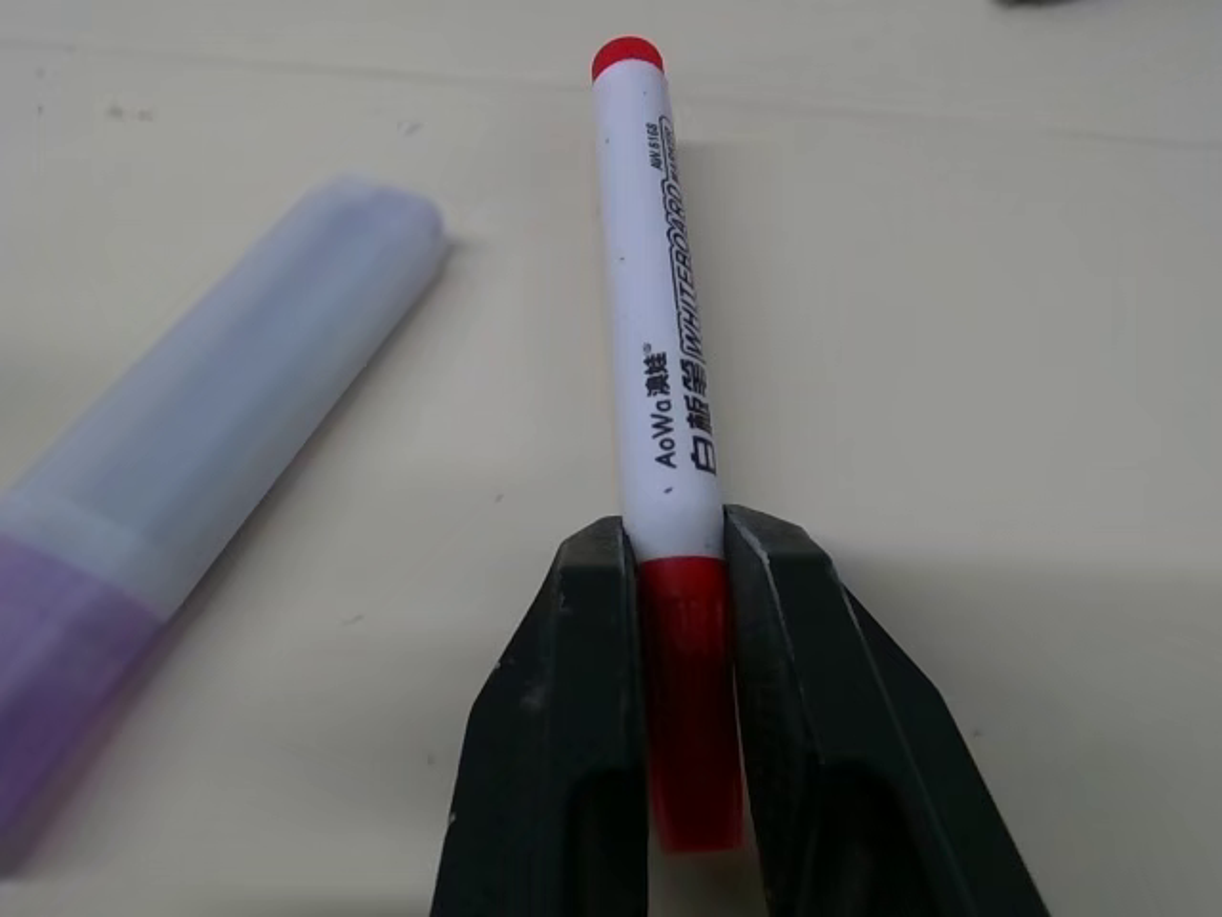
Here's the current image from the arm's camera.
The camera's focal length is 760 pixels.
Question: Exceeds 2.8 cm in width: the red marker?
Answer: No

